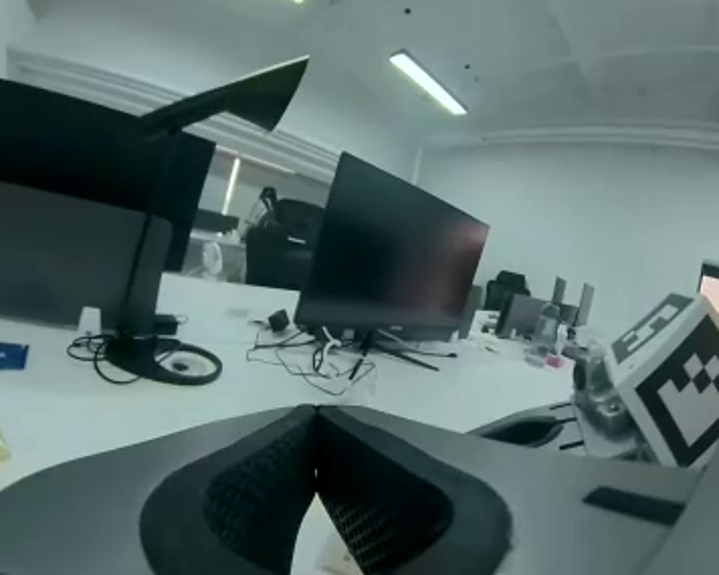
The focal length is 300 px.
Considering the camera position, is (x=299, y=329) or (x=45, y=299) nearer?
(x=45, y=299)

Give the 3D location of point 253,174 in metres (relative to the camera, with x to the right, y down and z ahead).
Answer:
(-1.331, -1.439, 3.533)

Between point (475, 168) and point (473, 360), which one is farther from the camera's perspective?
point (475, 168)

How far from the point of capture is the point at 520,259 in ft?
11.74

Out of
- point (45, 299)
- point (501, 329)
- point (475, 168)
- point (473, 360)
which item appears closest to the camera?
point (45, 299)

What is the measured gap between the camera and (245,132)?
9.862ft

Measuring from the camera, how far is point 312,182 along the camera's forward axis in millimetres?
3984

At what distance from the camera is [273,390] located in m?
0.54

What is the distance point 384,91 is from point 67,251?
4470 mm

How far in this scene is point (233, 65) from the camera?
2.71 meters

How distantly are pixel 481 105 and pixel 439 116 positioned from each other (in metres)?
0.68

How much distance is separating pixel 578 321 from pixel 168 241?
2949 mm

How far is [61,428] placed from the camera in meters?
0.25

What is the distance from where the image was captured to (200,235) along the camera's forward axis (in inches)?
125.70

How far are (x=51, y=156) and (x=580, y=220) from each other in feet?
14.06

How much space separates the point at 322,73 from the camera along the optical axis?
3.31 meters

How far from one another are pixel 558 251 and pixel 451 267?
3221 millimetres

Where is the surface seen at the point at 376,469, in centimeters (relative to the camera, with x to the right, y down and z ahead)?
(0.6, 5.1, 8.1)

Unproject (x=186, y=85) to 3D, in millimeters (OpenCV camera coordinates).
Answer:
(-1801, -2156, 2498)

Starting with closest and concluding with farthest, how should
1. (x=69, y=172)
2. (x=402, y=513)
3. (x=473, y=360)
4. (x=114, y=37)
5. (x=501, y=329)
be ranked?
(x=402, y=513)
(x=69, y=172)
(x=473, y=360)
(x=501, y=329)
(x=114, y=37)

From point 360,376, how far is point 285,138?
329.4 cm

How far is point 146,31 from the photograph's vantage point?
6.689ft

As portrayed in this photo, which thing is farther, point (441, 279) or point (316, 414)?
point (441, 279)
